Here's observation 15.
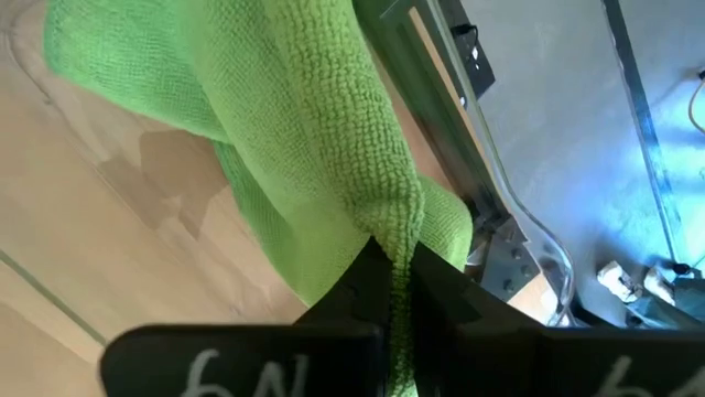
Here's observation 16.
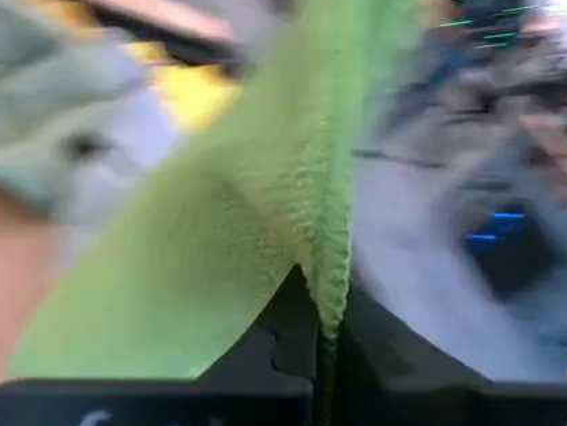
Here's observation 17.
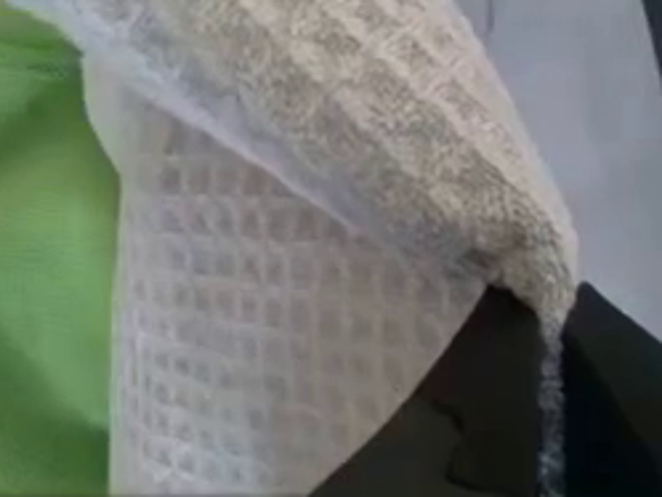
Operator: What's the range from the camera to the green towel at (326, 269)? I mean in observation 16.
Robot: That's 9.3 centimetres.
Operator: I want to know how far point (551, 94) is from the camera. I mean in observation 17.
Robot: The camera is 144.9 centimetres from point (551, 94).
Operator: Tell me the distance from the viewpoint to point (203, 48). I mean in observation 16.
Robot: Approximately 68.0 centimetres.
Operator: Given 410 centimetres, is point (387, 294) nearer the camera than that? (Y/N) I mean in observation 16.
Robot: Y
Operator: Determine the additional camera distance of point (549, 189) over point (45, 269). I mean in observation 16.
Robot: Looks like 241.8 centimetres.
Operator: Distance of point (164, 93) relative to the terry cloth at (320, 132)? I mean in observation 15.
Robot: The distance is about 9.4 centimetres.
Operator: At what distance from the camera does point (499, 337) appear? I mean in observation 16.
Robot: Somewhere near 240.8 centimetres.
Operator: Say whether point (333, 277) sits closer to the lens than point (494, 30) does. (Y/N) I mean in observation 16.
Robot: Y
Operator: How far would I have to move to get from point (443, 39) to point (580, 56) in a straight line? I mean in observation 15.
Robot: I'd say 138.6 centimetres.
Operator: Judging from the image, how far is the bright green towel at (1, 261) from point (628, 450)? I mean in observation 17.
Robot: ~22.1 centimetres
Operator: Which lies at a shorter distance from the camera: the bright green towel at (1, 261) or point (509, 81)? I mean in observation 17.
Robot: The bright green towel at (1, 261), it seems.
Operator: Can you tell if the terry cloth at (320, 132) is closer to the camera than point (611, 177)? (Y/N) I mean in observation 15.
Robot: Y
